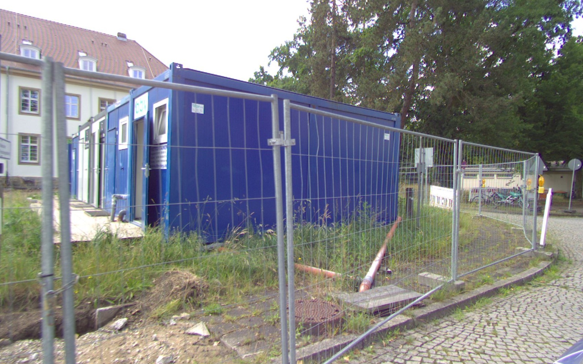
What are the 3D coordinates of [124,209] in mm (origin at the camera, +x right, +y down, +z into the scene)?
(-3632, 577, 7664)

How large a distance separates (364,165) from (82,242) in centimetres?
598

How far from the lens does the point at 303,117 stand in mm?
7331

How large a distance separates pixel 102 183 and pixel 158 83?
29.7ft

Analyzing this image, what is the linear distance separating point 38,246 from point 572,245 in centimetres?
1130

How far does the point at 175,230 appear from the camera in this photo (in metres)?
5.66

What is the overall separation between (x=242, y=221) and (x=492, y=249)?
5238mm

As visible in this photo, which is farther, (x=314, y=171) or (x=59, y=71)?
(x=314, y=171)

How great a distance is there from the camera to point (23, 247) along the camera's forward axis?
456cm

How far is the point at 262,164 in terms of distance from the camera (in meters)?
6.72

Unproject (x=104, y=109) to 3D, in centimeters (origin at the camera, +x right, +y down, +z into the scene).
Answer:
(-496, -186, 936)

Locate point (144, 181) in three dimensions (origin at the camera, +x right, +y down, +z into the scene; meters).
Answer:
(-2.71, -0.01, 6.51)

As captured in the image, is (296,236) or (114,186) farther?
(114,186)

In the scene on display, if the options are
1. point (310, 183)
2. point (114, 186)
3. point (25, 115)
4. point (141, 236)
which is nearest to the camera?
point (141, 236)

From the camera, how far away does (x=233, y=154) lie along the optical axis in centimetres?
634

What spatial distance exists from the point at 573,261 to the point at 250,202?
6.47 meters

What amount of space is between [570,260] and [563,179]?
1898 inches

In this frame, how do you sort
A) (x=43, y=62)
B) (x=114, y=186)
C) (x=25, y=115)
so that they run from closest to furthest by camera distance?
(x=43, y=62) < (x=114, y=186) < (x=25, y=115)

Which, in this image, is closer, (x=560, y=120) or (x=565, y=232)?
(x=565, y=232)

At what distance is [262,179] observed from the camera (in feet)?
22.0

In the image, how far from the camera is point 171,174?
5.63 meters

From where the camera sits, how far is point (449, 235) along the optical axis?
7.88 metres

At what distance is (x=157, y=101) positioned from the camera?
6106 mm
